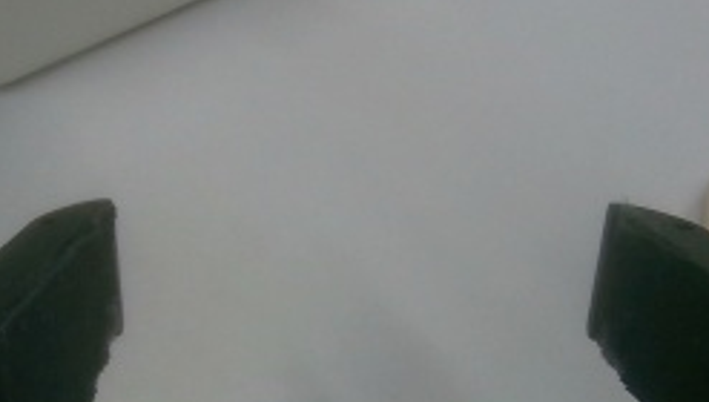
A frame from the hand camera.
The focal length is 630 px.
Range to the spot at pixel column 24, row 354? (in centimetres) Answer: 6.6 centimetres
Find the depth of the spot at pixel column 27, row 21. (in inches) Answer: 11.0 inches
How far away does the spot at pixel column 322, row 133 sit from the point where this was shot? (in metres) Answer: 0.266 metres
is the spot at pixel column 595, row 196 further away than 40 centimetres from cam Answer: no
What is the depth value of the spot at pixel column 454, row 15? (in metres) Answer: 0.313 metres
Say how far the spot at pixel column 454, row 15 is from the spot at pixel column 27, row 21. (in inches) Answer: 8.1 inches
